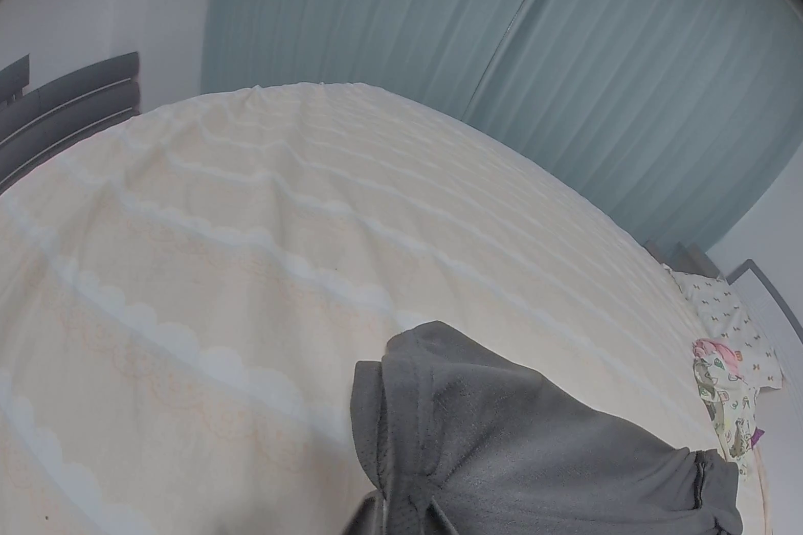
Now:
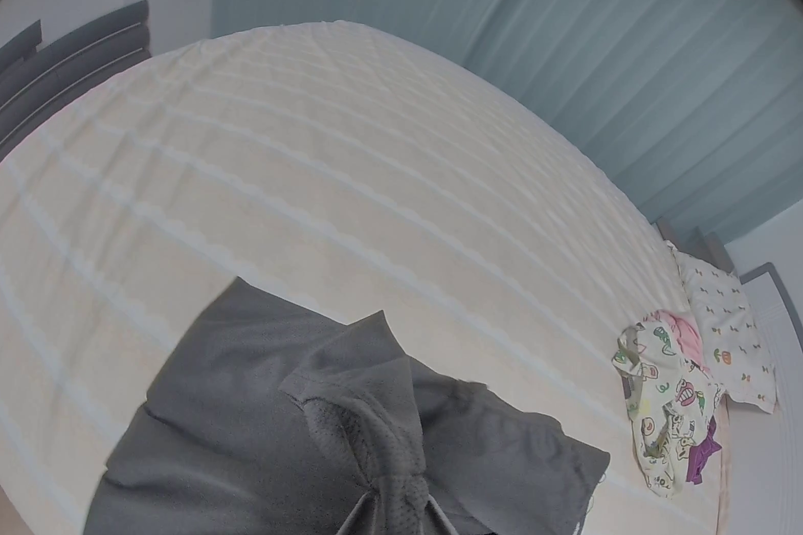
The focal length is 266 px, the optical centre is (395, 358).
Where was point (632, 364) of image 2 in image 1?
[711, 394]
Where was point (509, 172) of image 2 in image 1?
[598, 250]
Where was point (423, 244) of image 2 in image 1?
[626, 344]
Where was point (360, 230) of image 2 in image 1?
[603, 342]
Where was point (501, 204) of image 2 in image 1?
[618, 287]
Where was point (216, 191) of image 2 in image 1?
[497, 303]
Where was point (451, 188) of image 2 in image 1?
[600, 282]
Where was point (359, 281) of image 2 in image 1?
[628, 391]
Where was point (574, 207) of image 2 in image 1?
[631, 268]
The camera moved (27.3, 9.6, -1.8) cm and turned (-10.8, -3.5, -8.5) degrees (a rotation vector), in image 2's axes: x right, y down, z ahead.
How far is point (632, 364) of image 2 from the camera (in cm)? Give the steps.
Same point in image 1: (711, 394)
Lens distortion: too large to triangulate
Depth ≈ 31.1 cm
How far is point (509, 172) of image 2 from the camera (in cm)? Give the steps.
Same point in image 1: (598, 250)
Lens distortion: too large to triangulate
Depth ≈ 38.7 cm
